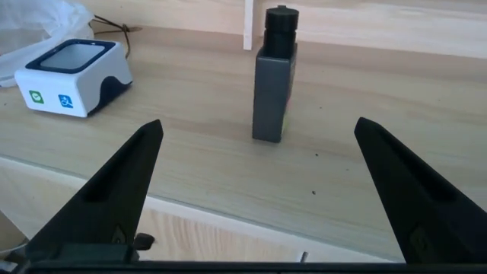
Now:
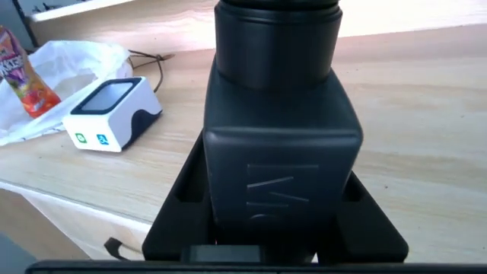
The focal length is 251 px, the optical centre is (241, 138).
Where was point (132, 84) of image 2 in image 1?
[104, 48]
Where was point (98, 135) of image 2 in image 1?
[60, 96]
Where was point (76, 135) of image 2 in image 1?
[30, 92]
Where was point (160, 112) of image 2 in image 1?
[130, 83]
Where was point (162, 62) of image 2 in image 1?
[128, 33]
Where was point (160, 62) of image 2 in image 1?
[126, 33]
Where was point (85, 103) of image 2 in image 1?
[45, 59]
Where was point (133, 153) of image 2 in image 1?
[100, 121]
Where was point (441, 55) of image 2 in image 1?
[392, 71]
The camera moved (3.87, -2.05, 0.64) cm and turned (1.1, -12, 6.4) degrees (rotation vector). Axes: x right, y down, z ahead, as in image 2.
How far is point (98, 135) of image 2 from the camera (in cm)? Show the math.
Same point in image 1: (60, 96)
Lens distortion: small
With the camera's turn undone = (60, 96) rotated by (-1.1, 12, -6.4) degrees = (128, 121)
Disparity in x = 128 - 98 = 30 px
Pixels from centre = 128 - 241 = -113 px
Depth = (focal length * move right - pixels from centre * move ahead) / disparity = (251 * 3.87 - (-113) * 0.64) / 30 = (971.37 - (-72.32)) / 30 = 1043.69 / 30 = 34.8 cm
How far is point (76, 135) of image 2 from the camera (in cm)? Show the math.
Same point in image 1: (30, 92)
Lens distortion: small
With the camera's turn undone = (30, 92) rotated by (-1.1, 12, -6.4) degrees = (105, 121)
Disparity in x = 105 - 76 = 29 px
Pixels from centre = 105 - 241 = -136 px
Depth = (focal length * move right - pixels from centre * move ahead) / disparity = (251 * 3.87 - (-136) * 0.64) / 29 = (971.37 - (-87.04)) / 29 = 1058.41 / 29 = 36.5 cm
